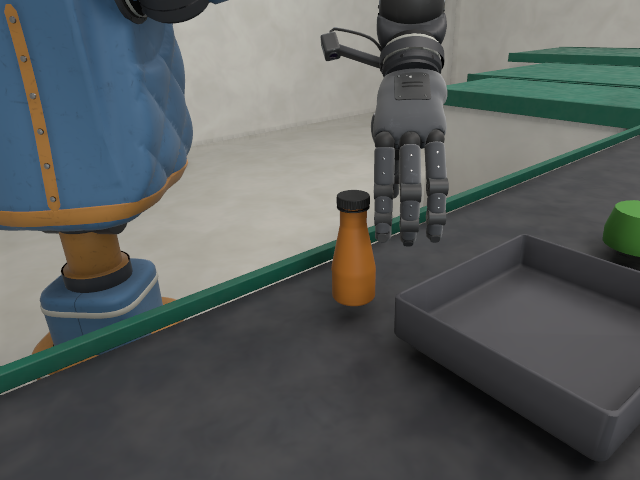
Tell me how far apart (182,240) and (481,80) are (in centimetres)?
193.8

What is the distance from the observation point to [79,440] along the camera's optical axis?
39.0 cm

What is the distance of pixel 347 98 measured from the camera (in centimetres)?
627.2

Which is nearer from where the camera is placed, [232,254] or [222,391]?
[222,391]

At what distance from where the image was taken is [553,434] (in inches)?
13.83

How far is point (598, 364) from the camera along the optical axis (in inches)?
16.44

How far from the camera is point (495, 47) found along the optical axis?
6755mm

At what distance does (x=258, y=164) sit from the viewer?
4387 millimetres

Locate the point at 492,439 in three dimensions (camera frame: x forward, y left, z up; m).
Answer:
(0.378, -0.135, -0.156)

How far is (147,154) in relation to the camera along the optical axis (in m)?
0.754

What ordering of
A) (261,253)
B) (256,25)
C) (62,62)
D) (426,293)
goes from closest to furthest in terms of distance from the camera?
(426,293)
(62,62)
(261,253)
(256,25)

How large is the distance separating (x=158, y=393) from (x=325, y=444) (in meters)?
0.163

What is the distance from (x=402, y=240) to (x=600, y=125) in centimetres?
178.3

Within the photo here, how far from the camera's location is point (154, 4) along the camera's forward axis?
0.676m

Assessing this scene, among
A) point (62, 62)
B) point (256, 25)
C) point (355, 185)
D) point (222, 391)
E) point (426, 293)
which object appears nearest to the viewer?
point (222, 391)

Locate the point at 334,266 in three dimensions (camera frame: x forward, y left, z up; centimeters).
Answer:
(51.4, -1.5, -2.8)

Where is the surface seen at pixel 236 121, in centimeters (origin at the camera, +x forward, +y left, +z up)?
(535.8, 92.7, 131.6)

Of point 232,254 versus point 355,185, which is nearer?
point 232,254

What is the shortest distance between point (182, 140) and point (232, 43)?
15.115ft

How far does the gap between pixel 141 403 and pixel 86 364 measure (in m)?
0.092

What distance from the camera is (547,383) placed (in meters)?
0.343

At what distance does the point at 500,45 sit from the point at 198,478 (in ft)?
24.360

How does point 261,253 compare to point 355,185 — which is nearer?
point 261,253
